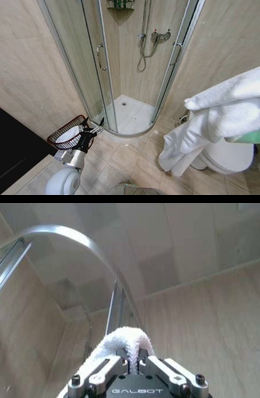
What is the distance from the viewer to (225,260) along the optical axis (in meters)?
1.482

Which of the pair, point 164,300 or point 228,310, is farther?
point 164,300

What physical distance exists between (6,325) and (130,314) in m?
0.895

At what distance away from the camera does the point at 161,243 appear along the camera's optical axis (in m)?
1.443

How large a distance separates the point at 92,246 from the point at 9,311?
0.782 m

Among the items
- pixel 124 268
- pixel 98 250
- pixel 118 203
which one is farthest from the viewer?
pixel 124 268

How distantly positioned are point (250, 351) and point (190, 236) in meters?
0.695

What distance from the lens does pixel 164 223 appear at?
1.367 m

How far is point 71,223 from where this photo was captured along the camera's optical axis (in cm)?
139.2

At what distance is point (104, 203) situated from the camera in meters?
1.314

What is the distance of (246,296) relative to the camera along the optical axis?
1.329m

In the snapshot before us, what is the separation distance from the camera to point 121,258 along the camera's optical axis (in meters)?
1.529

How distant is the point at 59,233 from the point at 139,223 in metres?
0.598

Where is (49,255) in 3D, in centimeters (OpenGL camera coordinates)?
(-68.1, 29.0, -153.3)

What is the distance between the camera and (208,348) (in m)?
1.208

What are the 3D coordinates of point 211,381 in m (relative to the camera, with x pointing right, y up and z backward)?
(0.452, -0.340, -1.069)

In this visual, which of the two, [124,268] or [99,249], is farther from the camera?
[124,268]

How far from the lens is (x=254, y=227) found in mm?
1348

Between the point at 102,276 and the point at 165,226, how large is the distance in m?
0.610

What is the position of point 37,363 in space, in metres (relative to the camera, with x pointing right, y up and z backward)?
(-0.762, -0.386, -1.507)

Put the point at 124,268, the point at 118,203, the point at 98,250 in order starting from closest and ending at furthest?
the point at 98,250 < the point at 118,203 < the point at 124,268

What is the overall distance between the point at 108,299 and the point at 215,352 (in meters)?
0.946

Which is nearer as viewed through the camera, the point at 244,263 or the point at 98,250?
the point at 98,250
